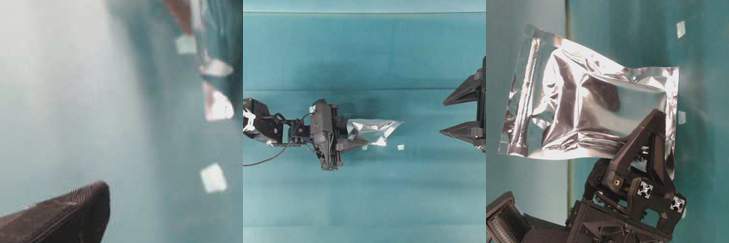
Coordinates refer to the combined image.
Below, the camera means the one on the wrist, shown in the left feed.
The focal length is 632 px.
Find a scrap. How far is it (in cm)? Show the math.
Position in the image: (214, 179)
Endpoints: (209, 165), (217, 191)
Apparent span = √((217 − 209)² + (191 − 165)²) = 27 px
Real span ≈ 1.6 cm
Distance = focal length × real span / apparent span = 632 × 1.6 / 27 = 37.5 cm
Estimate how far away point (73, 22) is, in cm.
40.6
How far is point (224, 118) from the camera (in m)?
0.377
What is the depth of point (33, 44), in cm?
40.7
